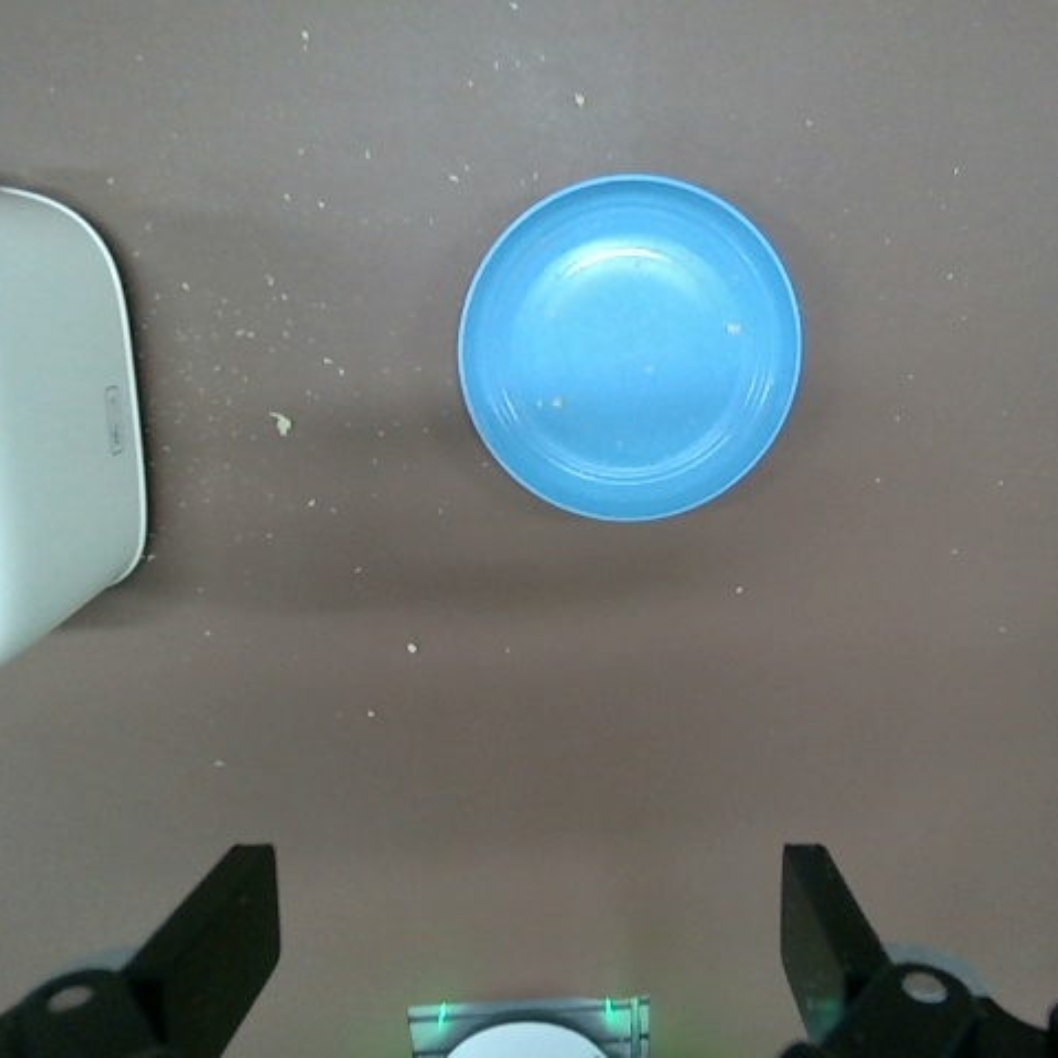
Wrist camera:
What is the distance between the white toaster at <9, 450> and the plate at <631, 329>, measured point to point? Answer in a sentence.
A straight line from the white toaster at <9, 450> to the plate at <631, 329> would be 12.7 inches long.

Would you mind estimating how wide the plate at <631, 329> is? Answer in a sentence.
The true width of the plate at <631, 329> is 7.8 inches.

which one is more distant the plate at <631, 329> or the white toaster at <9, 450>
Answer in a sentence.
Depth comparison of the plate at <631, 329> and the white toaster at <9, 450>: the farther is the plate.

